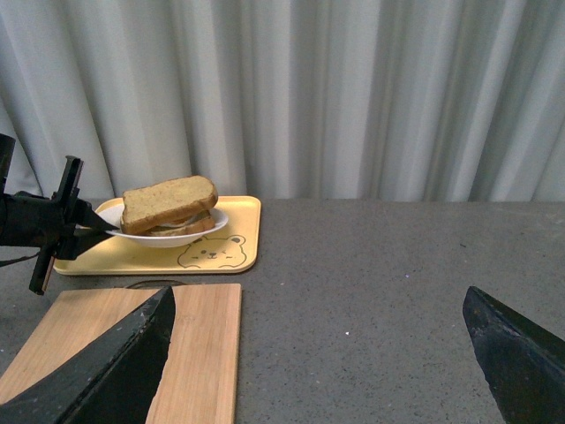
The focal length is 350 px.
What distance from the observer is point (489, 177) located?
717mm

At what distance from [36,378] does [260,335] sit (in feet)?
0.78

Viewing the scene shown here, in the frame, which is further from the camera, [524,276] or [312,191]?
[312,191]

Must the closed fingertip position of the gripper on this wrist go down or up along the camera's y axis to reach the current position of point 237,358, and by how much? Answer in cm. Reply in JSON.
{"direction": "down", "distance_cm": 13.0}

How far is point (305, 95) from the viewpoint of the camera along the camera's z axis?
653 millimetres

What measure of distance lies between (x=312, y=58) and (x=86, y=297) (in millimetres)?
524

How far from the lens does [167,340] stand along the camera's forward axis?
0.09 metres

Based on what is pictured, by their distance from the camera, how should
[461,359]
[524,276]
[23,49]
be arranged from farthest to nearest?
[23,49] > [524,276] > [461,359]

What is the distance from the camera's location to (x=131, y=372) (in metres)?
0.08

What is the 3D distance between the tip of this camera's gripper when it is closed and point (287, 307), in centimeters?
37.2

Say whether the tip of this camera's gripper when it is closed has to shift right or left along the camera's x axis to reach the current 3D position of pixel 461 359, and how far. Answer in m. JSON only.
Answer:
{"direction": "right", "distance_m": 0.191}

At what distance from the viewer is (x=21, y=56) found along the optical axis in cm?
57.1

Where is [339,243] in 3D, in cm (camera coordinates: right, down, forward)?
(9.4, 4.5, 58.8)

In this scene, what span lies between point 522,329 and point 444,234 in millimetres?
580

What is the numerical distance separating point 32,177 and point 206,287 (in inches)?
20.68

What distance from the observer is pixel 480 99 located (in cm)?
61.8

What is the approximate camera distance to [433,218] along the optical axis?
0.66m

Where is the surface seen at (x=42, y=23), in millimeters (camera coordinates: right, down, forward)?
(-381, -306, 553)

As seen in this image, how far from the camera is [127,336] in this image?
7.6cm

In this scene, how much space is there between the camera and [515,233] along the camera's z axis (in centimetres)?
61.1

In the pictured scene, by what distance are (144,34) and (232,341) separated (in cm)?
49.7

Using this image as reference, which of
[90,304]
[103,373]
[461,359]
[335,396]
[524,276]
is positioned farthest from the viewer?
[524,276]

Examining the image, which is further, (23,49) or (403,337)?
(23,49)

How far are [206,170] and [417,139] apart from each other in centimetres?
41.4

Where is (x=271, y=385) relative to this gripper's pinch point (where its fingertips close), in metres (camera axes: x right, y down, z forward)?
(-0.020, 0.153, 0.263)

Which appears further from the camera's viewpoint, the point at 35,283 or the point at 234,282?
the point at 234,282

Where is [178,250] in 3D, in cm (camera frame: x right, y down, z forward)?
(-17.0, 5.6, 57.3)
